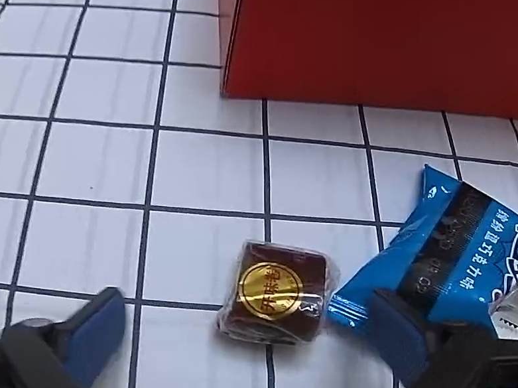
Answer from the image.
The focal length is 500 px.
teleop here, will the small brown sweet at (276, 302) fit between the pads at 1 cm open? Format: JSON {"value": false}
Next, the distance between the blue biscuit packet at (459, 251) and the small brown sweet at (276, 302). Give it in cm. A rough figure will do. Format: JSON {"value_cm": 7}
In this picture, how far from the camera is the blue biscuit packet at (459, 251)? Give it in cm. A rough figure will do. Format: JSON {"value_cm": 17}
